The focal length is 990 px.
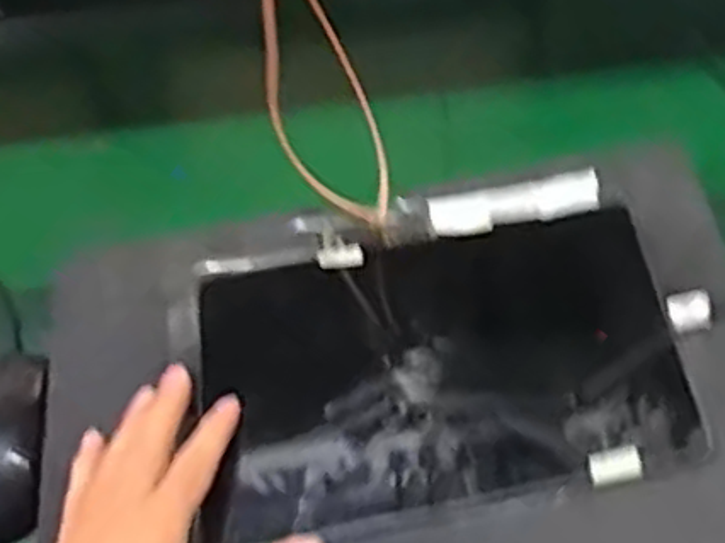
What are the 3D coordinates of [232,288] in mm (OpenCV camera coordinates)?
(-73, 10, 582)

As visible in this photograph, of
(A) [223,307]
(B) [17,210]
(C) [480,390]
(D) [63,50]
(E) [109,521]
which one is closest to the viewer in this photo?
(E) [109,521]

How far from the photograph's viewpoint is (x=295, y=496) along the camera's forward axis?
50.0cm

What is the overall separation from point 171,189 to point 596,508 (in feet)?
1.269

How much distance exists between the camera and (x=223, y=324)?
568 millimetres

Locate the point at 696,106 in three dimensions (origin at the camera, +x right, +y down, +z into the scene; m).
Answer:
(0.218, -0.108, 0.623)

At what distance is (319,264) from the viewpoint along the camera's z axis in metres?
0.581

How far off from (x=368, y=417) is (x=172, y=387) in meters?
0.103

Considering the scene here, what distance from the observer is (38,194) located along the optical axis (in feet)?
2.344

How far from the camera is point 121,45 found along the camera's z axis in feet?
2.943

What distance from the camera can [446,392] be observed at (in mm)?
519

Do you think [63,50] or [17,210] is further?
[63,50]

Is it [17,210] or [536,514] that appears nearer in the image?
[536,514]

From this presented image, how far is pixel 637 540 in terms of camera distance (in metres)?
0.467

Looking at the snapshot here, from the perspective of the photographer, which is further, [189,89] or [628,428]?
[189,89]

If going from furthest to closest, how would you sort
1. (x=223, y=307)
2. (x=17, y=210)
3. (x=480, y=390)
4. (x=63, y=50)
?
(x=63, y=50) > (x=17, y=210) > (x=223, y=307) > (x=480, y=390)

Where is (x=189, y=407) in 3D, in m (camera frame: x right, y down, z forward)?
(-0.087, 0.069, 0.525)

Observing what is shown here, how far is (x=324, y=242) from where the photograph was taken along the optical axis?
0.599 m

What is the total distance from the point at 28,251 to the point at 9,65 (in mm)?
253

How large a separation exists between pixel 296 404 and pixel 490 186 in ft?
0.586

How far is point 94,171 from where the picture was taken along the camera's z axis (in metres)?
0.712

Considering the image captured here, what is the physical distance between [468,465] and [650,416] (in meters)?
0.096

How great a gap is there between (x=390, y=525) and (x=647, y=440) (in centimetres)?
13.4
